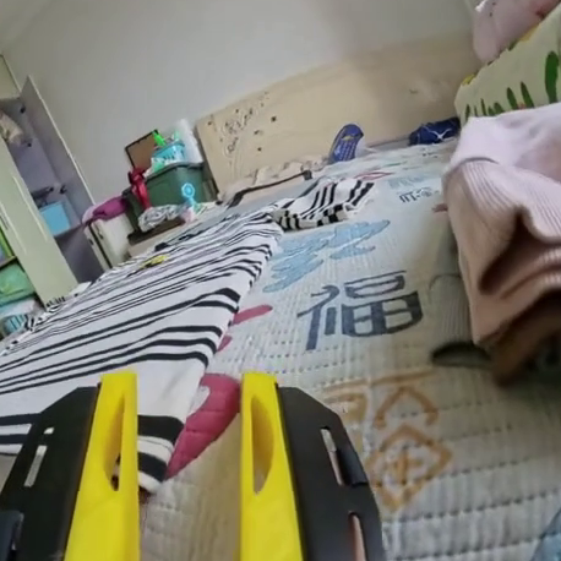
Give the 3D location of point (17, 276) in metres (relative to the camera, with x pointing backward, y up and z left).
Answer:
(-3.759, 0.273, 3.434)

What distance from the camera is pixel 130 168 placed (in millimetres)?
4643

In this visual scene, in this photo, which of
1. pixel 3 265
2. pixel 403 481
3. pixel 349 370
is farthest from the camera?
pixel 3 265

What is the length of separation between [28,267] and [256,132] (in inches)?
136.73

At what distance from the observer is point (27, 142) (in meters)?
4.394

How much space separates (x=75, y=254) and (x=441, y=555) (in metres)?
5.676

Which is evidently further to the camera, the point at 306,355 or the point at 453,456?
the point at 306,355

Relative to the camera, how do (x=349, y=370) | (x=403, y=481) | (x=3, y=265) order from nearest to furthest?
(x=403, y=481)
(x=349, y=370)
(x=3, y=265)

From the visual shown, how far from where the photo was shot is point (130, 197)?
4.207 metres

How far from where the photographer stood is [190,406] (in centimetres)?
38.6

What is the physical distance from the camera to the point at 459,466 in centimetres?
25.3

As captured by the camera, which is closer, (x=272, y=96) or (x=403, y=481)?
(x=403, y=481)

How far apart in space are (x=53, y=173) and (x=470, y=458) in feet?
19.969

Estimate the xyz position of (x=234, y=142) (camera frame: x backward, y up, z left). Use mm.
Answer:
(-4343, 1761, 491)

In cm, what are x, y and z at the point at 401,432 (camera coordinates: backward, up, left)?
(-30.0, -13.2, -12.0)

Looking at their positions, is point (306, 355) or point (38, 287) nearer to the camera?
point (306, 355)

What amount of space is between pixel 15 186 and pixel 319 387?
17.754 ft

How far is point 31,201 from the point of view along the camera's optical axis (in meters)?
4.198

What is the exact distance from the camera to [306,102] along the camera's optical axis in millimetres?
4089

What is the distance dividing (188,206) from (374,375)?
3.862m

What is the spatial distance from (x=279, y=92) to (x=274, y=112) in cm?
25.9

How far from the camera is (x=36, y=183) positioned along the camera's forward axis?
14.392 feet

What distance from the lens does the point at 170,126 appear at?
4.438 metres
